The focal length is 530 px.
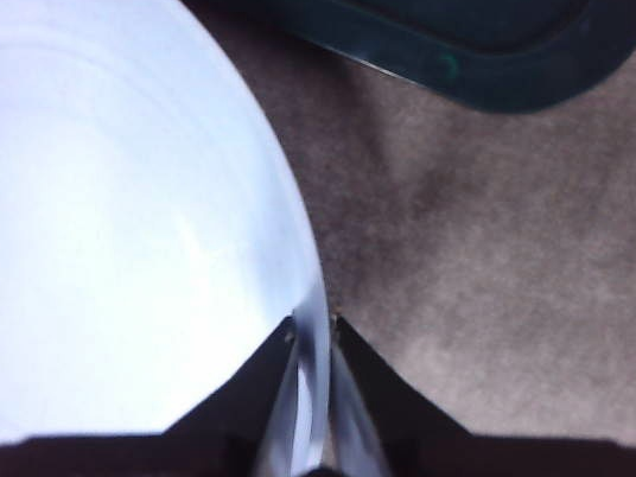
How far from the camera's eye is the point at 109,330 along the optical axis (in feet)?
0.523

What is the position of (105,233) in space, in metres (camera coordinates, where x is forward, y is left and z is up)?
(0.152, 0.061, 0.002)

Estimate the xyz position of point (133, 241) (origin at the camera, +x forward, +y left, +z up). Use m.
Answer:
(0.150, 0.052, -0.001)

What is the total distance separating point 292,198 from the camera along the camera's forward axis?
0.368ft

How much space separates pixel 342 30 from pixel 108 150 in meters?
0.072

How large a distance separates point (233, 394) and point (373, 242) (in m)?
0.055

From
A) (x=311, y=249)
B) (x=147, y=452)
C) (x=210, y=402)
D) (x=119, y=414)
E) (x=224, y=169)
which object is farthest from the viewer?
(x=119, y=414)

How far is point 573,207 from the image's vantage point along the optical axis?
11.7 centimetres

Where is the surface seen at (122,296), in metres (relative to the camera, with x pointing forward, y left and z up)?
(0.155, 0.057, -0.017)

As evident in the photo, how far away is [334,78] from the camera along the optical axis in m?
0.124

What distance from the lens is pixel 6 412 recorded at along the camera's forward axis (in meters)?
0.178

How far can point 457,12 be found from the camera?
0.360 feet

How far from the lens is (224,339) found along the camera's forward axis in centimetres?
14.7

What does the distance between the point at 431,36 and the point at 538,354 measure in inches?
3.01

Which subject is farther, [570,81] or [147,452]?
[570,81]

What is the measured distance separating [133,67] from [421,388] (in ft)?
0.358

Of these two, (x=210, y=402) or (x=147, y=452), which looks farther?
(x=210, y=402)

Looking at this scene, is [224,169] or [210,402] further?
[224,169]

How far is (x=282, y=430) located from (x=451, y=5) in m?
0.091

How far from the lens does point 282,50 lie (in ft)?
0.414

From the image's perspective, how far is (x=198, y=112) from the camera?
0.130 m

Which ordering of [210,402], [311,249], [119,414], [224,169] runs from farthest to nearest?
1. [119,414]
2. [224,169]
3. [311,249]
4. [210,402]

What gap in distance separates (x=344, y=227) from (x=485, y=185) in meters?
0.034
